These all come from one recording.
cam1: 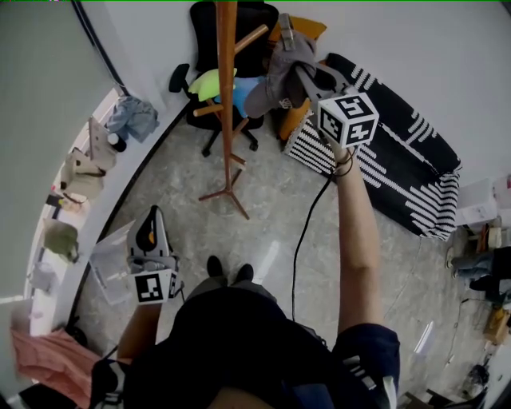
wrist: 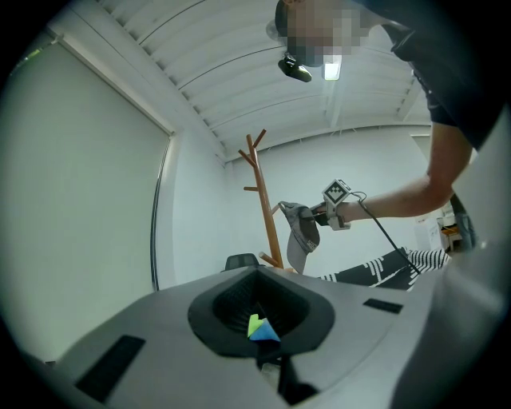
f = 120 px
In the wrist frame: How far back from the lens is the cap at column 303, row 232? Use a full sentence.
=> The distance between the camera and the cap at column 303, row 232 comes out to 0.41 metres.
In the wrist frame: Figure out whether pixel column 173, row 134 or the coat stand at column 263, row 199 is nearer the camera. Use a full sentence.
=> Between pixel column 173, row 134 and the coat stand at column 263, row 199, the nearer to the camera turns out to be the coat stand at column 263, row 199.
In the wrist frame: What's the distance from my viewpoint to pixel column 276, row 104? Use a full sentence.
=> In camera coordinates, pixel column 276, row 104 has a depth of 1.53 metres.
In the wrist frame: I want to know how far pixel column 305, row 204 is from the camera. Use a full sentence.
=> Looking through the camera, pixel column 305, row 204 is about 1.77 metres away.
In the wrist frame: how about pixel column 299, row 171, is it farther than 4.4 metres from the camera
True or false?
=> False.
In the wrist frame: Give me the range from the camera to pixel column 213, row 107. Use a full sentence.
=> The distance from the camera to pixel column 213, row 107 is 1.43 metres.
